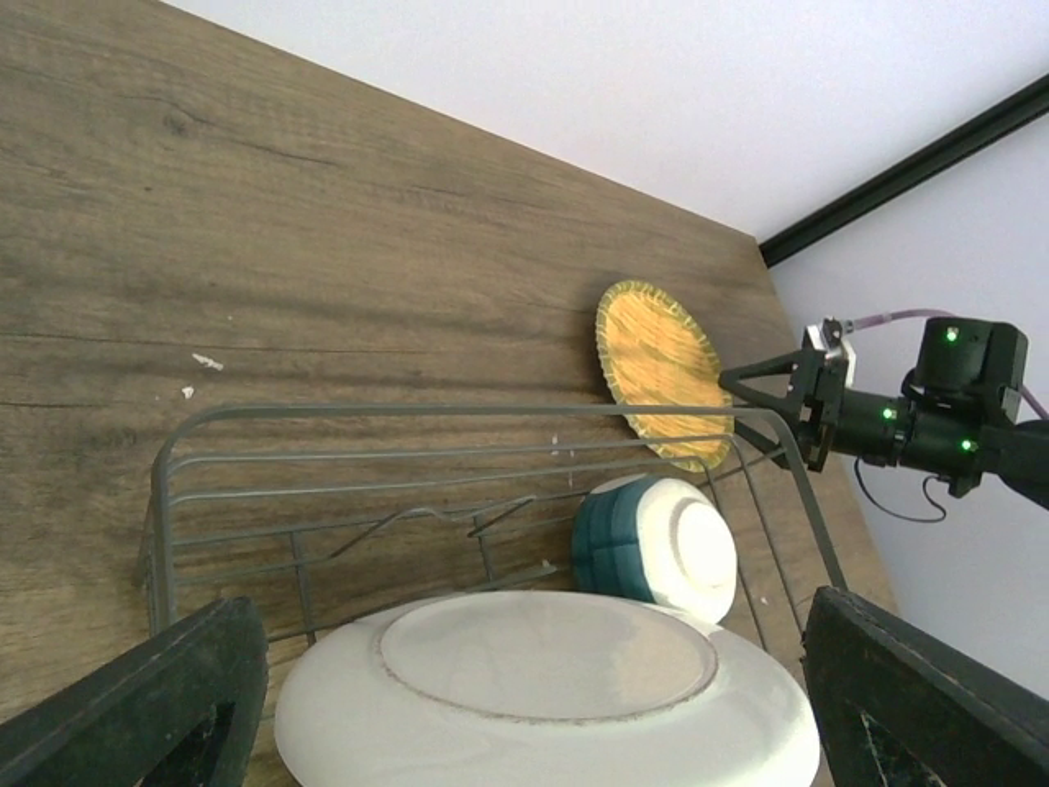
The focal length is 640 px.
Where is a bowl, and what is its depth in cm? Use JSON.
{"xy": [653, 541], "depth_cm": 37.4}
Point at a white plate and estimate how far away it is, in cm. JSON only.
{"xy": [515, 687], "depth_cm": 21.3}
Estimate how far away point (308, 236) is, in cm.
38.8
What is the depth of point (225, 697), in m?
0.083
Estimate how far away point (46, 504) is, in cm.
25.3
